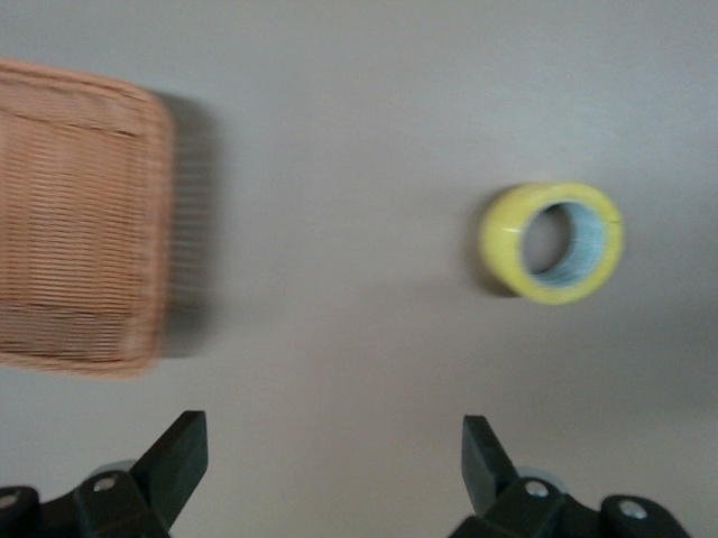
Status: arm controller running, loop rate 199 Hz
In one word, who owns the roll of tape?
Unknown
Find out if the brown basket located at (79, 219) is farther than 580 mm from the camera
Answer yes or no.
no
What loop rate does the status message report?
199 Hz
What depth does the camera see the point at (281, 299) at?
422 mm
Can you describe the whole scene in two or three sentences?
A light brown woven basket is partly in view on the left, and a yellow roll of tape with a light blue inner core lies on the right. Both rest on a smooth grey surface and cast soft shadows to one side. Two black gripper fingers reach in from the bottom of the view.
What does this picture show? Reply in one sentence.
A woven basket and a roll of yellow tape sit on a plain grey surface, with two black gripper fingers at the bottom edge.
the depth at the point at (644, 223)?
428 mm
